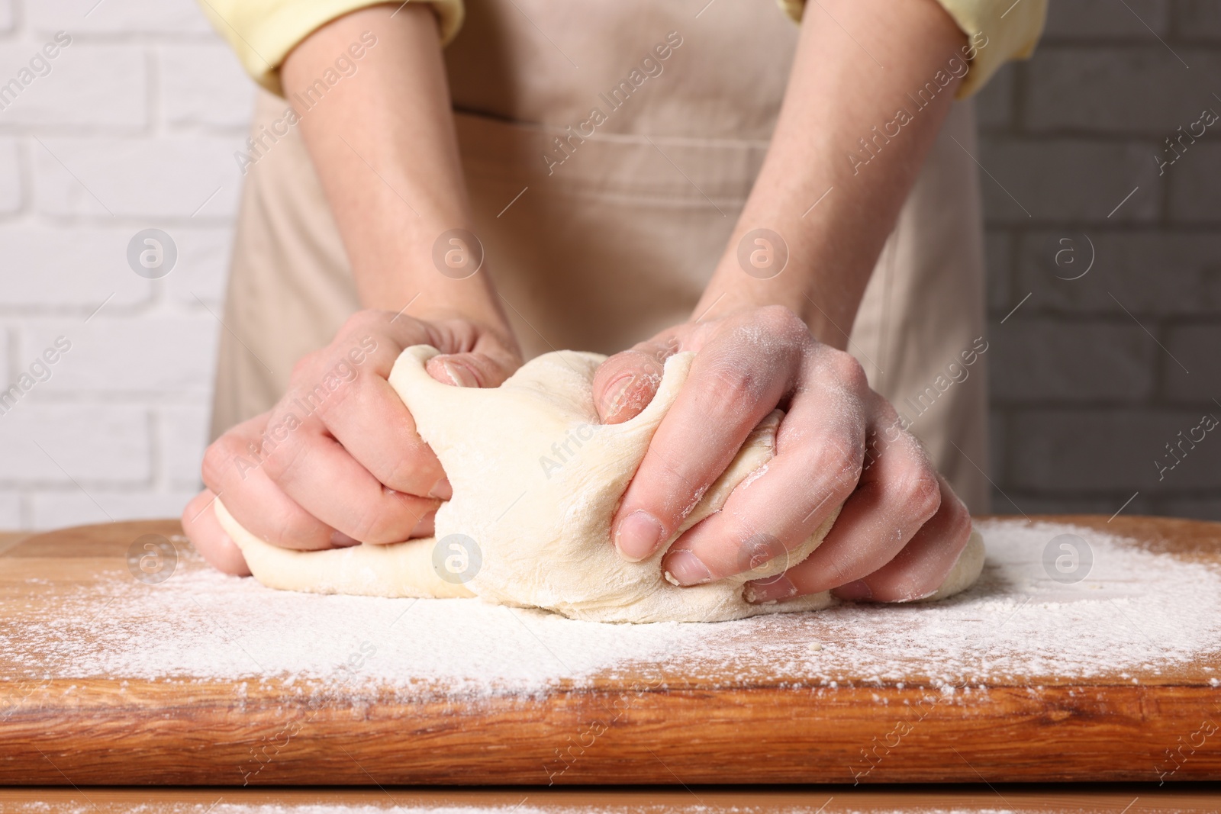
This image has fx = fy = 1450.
Check whether pixel (735, 1) lies at a greater depth than the dough at (545, 504). Yes or no?
Answer:
Yes
Is it more than 23 centimetres from the camera to pixel (879, 543)? Yes or no?
Answer:
Yes
Okay, pixel (591, 468) versus pixel (890, 24): which one's closer to the camera?
Answer:
Pixel (591, 468)
need distance the dough at (545, 504) to pixel (735, 1)
Answer:
39.4 centimetres
